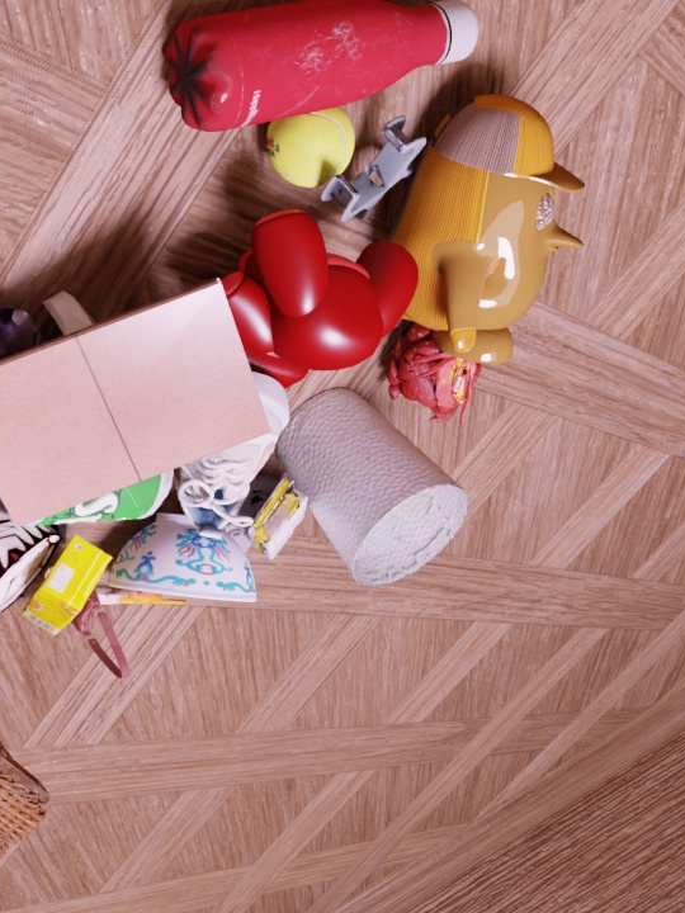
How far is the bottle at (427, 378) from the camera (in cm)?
112.6
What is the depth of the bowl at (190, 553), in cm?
112.2
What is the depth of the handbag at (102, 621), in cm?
110.9
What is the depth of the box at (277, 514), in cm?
112.6
